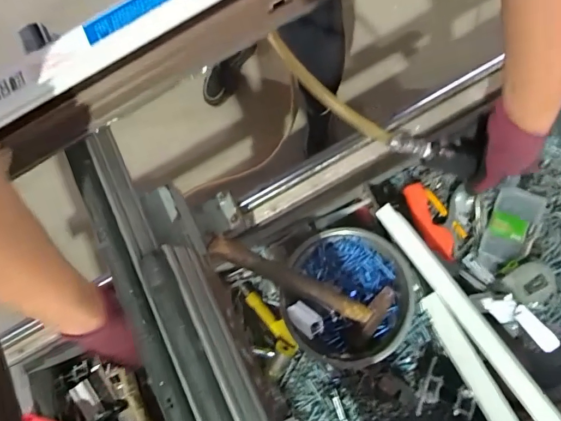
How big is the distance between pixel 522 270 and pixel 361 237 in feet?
0.82

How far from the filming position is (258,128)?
1.30 meters

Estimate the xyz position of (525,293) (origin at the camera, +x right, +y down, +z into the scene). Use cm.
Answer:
(37.1, 12.5, 57.7)

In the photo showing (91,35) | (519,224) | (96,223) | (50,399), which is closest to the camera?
(91,35)

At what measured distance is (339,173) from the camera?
0.52 meters

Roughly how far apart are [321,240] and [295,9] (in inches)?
14.19

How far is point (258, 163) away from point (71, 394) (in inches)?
31.16

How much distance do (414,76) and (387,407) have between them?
38.40 inches

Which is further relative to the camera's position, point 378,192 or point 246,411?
point 378,192

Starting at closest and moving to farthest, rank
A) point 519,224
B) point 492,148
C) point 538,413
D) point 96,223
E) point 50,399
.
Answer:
point 96,223
point 492,148
point 538,413
point 519,224
point 50,399

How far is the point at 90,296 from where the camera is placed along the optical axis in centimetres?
41.8

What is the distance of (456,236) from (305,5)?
0.43 m

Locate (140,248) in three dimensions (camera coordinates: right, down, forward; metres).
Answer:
(-0.140, 0.038, 0.412)

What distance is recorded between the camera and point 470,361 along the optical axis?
21.19 inches

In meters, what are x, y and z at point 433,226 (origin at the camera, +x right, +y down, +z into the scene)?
(0.252, 0.026, 0.638)

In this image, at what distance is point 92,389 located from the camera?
0.70 metres

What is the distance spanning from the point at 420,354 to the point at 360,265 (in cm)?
17.7

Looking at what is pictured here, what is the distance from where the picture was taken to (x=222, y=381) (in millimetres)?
358

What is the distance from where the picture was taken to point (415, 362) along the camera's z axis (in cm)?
63.6

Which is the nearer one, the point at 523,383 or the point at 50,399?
the point at 523,383

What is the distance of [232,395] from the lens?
361 mm

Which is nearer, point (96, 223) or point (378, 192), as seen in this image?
point (96, 223)

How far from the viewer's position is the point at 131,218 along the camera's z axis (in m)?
0.42
